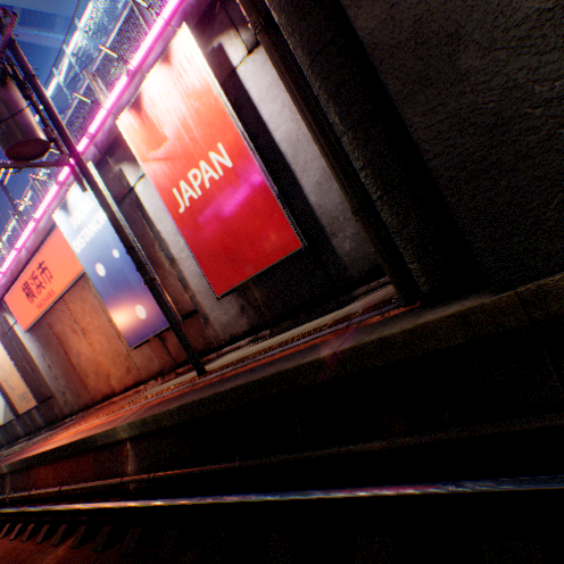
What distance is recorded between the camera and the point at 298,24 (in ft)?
12.5

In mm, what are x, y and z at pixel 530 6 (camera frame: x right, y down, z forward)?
(1764, -1953, 2544)

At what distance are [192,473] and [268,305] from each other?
366 cm

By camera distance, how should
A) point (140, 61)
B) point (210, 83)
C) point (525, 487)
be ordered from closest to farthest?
point (525, 487), point (210, 83), point (140, 61)

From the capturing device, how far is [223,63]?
275 inches

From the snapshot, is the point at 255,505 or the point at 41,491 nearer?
the point at 255,505

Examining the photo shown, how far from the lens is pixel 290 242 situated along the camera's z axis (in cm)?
666

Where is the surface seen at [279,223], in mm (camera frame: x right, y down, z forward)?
(-46, -1058, 6663)

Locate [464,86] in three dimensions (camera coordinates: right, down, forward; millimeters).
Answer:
(1468, -1563, 2892)

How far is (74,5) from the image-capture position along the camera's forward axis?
103 ft

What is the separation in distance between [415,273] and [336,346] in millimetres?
1302

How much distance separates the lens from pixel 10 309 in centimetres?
1587

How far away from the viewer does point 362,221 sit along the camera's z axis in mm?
4433

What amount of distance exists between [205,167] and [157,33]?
11.2ft

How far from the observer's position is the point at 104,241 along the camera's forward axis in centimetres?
969

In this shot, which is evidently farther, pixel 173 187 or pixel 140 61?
pixel 140 61

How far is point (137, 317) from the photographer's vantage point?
10.0m

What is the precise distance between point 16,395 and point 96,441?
448 inches

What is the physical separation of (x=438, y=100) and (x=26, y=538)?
11.1 metres

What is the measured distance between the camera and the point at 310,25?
375 centimetres

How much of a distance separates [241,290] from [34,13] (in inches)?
1522

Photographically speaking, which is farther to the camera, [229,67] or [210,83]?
[229,67]

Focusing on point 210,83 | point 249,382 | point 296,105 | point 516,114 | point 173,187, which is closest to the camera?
point 516,114
